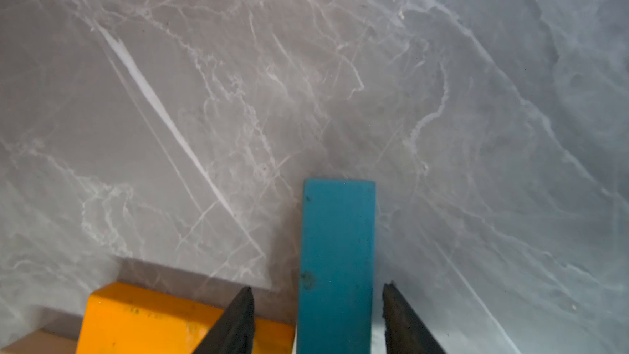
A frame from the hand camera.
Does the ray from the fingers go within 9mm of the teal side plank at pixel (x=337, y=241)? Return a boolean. false
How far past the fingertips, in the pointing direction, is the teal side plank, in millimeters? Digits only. 9
